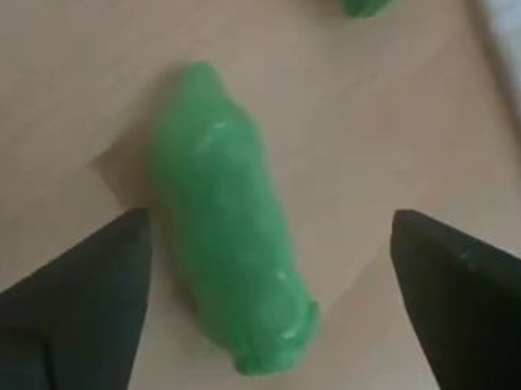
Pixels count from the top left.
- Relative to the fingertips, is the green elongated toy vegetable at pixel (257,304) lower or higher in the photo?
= lower
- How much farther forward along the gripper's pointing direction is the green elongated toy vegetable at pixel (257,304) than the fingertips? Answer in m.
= 0.015
